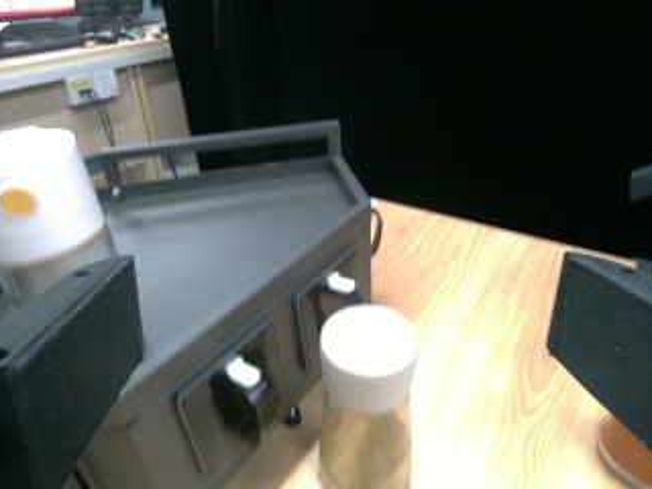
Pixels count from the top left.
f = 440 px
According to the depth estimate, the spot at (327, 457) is 11.7 inches from the camera.
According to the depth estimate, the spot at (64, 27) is 64.4 inches from the camera.
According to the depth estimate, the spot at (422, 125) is 43.2 inches from the camera.
